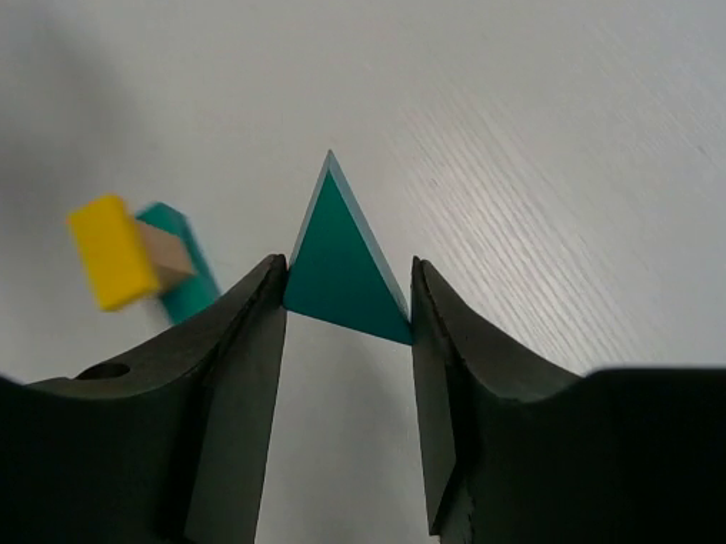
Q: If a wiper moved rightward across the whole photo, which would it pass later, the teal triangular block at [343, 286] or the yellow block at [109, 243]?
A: The teal triangular block.
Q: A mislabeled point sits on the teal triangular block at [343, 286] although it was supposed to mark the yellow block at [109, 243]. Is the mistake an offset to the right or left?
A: Right.
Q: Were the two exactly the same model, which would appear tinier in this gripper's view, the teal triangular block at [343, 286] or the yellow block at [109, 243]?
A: The yellow block.
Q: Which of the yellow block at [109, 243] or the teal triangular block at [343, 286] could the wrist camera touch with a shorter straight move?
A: The teal triangular block.
